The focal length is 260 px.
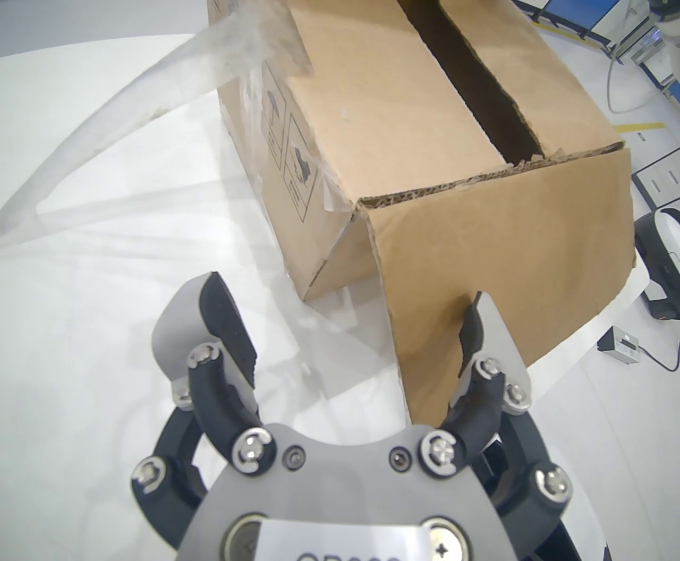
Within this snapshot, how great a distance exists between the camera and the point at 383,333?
25.9 centimetres

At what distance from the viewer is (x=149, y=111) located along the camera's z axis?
0.13 metres

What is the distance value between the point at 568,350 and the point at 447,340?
1.066 feet

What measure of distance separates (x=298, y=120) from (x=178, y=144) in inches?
8.69

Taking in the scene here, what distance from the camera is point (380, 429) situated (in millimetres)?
230

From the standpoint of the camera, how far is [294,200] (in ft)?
0.51

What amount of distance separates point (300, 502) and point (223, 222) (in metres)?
0.24

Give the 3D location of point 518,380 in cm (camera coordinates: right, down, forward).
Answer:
(5.7, 3.3, 8.3)

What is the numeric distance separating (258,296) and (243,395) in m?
0.16

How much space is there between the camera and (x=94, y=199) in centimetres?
21.4

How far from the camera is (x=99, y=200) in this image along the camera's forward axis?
215mm

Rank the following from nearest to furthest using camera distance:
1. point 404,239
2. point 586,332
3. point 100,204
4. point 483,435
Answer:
point 483,435 < point 404,239 < point 100,204 < point 586,332

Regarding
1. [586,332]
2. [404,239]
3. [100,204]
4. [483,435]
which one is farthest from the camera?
[586,332]

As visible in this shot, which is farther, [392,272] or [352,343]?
[352,343]

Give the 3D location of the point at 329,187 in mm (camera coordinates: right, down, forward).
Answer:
(-7, -39, 106)

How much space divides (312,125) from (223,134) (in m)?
0.23

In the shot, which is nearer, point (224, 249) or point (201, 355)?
point (201, 355)

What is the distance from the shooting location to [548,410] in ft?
3.46

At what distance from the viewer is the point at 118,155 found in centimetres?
23.2

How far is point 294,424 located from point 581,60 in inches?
178.73

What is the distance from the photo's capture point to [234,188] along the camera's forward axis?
258mm

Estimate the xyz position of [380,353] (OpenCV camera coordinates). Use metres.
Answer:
(0.034, 0.072, 0.252)

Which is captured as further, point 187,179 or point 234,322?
point 187,179
